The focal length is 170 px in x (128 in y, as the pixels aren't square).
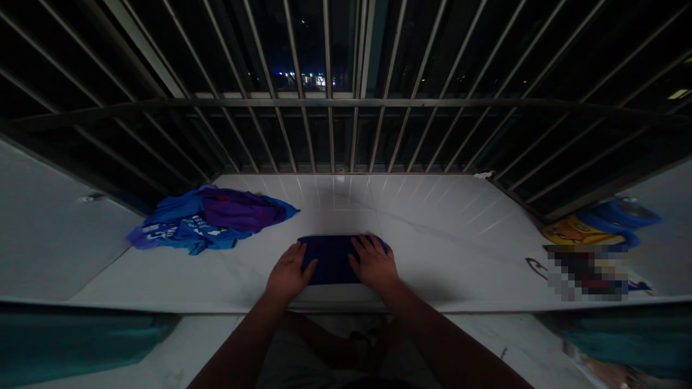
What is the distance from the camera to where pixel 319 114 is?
75.5cm

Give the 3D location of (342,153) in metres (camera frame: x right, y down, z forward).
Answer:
(0.008, -0.258, 0.912)

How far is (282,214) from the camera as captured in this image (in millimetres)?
653

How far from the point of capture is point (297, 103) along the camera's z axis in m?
0.610

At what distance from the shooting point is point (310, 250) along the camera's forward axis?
523mm

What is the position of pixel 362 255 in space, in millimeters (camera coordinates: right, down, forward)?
(61, 248, 477)

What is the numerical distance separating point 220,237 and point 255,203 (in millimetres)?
177

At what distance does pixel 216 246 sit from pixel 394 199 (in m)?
0.907

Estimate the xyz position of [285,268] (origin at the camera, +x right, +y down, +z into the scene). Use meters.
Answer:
(-0.146, 0.276, 0.438)

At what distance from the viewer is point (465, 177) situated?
914mm

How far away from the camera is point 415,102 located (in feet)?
2.003

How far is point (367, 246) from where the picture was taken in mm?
499

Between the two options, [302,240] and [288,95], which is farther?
[288,95]

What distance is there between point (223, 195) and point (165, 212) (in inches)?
7.47

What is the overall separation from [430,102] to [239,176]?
1046 mm

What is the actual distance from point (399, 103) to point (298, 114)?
0.421 meters

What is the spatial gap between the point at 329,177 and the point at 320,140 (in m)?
0.262

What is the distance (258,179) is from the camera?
38.91 inches

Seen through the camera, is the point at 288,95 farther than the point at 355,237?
Yes

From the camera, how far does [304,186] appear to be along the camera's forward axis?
1021 millimetres
